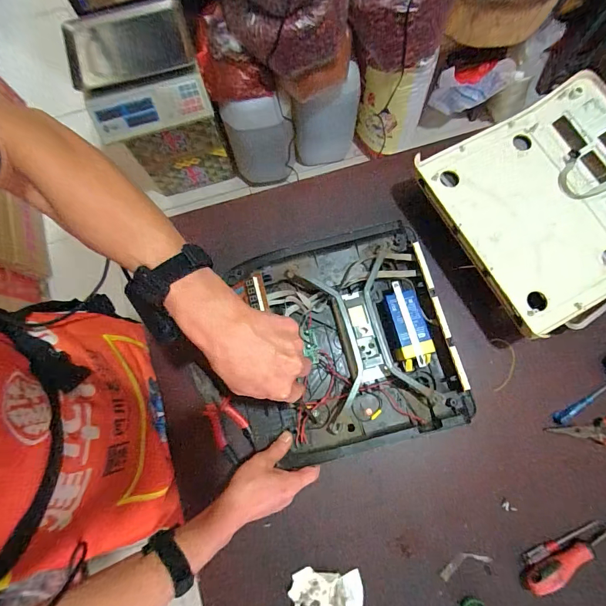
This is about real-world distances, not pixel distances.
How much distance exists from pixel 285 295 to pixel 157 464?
0.312 m

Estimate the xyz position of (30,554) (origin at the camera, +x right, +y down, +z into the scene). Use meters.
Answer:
(-0.287, 0.264, 0.379)

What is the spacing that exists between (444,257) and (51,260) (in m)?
1.454

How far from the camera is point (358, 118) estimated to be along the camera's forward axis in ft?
4.462

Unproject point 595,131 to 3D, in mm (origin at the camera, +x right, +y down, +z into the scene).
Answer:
(497, -292, 612)

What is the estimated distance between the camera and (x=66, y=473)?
1.219 ft

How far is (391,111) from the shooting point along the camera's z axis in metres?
1.225

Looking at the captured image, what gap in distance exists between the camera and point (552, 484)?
54.3 centimetres

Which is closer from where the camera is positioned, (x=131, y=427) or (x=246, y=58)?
(x=131, y=427)

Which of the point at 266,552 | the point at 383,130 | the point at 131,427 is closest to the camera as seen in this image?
the point at 131,427

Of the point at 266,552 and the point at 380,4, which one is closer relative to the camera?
the point at 266,552

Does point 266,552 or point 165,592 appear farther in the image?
point 266,552

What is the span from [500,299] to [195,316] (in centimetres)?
44.6

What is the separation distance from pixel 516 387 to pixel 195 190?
135.5 centimetres

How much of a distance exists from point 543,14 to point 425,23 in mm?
475

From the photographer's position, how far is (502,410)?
0.565 m

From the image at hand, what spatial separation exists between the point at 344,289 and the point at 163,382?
1.071 feet

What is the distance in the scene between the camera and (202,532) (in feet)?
1.344

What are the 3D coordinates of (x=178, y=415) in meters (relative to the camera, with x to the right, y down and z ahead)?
(-0.196, 0.176, 0.565)

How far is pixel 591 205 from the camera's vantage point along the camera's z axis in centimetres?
60.6

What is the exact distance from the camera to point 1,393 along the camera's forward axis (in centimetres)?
29.0

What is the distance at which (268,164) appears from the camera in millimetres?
1368

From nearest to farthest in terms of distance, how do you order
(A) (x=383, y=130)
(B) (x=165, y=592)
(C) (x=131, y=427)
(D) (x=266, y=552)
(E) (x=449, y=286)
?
(B) (x=165, y=592)
(C) (x=131, y=427)
(D) (x=266, y=552)
(E) (x=449, y=286)
(A) (x=383, y=130)
